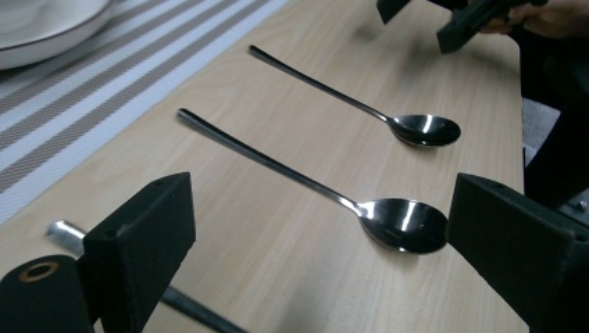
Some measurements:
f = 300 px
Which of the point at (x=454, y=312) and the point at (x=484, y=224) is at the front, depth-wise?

the point at (x=484, y=224)

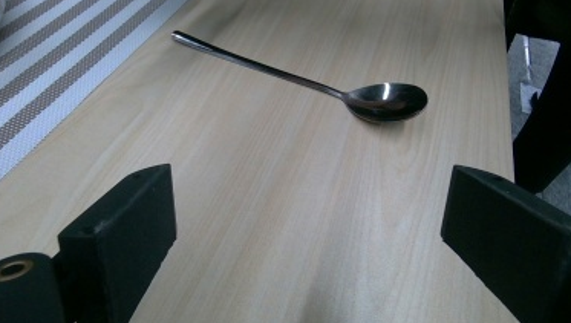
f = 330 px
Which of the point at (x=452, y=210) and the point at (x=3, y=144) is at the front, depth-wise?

the point at (x=452, y=210)

